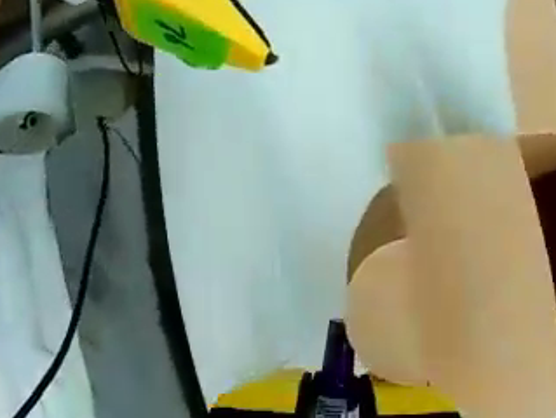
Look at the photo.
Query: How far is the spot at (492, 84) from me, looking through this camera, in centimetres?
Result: 20 centimetres.
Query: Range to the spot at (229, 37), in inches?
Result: 3 inches.
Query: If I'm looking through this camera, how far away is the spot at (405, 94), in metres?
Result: 0.20 metres.
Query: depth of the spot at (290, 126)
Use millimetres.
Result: 191 millimetres.
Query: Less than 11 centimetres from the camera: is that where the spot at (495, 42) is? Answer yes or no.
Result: No.
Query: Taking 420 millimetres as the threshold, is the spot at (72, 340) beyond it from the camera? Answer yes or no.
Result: No.
